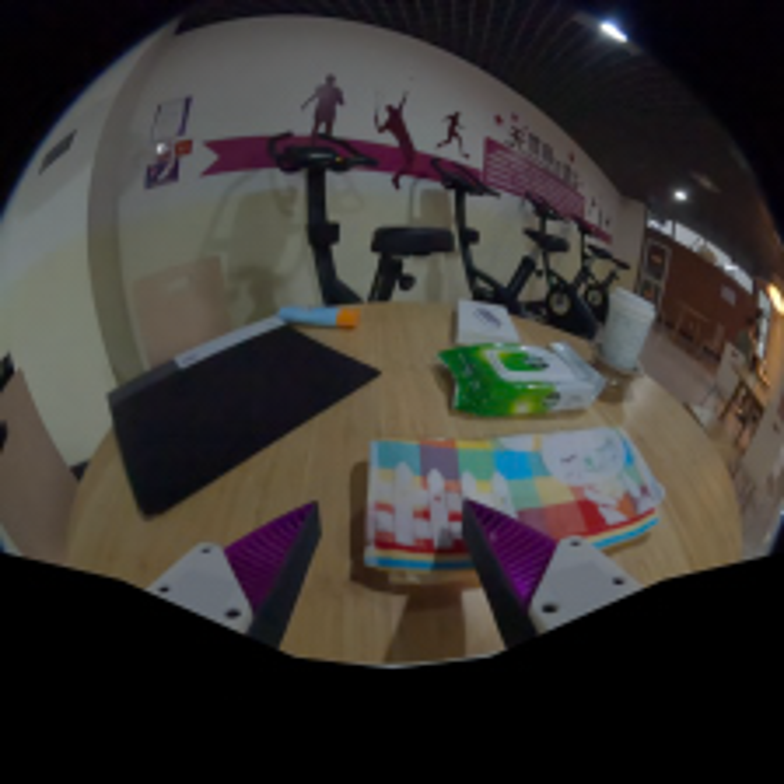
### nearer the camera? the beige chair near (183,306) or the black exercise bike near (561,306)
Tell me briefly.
The beige chair, I think.

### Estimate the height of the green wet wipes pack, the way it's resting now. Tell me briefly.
I'd say 1.6 in.

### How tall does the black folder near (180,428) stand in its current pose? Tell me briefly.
It stands 0.8 in high.

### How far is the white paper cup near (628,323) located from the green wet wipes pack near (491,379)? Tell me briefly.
Roughly 10.5 in.

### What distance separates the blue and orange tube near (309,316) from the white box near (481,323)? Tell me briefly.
Close to 11.7 in.

